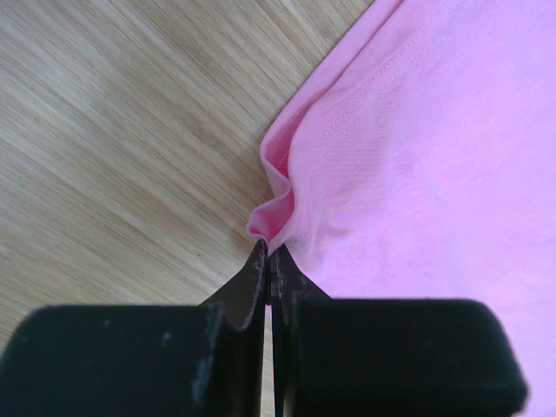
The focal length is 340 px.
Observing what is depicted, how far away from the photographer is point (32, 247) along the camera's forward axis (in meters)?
0.148

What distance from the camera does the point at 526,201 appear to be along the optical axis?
0.202 m

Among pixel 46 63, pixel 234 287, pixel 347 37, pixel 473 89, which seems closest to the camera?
pixel 234 287

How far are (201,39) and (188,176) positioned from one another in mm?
57

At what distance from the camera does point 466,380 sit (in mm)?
30

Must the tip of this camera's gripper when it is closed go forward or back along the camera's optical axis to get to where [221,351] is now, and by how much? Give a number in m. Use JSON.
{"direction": "back", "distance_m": 0.109}

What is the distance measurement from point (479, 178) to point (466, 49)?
69 mm

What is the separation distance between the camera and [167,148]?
0.148 m

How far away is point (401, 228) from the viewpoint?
0.612 ft

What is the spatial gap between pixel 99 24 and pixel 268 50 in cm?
6.5

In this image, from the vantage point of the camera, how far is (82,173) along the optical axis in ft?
0.469

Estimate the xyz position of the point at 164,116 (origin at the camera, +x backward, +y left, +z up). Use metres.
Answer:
(-0.143, 0.048, 0.039)

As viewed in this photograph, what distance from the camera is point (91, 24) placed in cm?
12.7

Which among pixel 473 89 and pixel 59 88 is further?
pixel 473 89

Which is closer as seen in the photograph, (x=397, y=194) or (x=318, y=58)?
(x=318, y=58)

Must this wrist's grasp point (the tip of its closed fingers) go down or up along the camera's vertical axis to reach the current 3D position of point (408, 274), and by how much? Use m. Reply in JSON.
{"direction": "down", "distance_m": 0.019}

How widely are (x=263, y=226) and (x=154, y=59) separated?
8.5 centimetres

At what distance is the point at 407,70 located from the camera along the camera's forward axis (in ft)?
0.524

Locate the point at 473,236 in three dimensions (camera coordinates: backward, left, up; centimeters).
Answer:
(-20.2, -11.6, -1.6)

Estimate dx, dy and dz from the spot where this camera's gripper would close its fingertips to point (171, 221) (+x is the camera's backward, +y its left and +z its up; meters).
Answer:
(-0.009, 0.047, 0.013)

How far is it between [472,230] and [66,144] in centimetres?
21.4

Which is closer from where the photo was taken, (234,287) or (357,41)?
(234,287)

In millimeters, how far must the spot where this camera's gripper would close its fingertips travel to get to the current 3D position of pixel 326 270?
46

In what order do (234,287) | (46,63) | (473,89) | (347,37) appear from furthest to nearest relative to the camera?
(473,89) → (347,37) → (46,63) → (234,287)

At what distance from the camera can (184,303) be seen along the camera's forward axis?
0.174 metres

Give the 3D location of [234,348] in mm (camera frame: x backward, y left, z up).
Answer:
(-46, 6, -19)
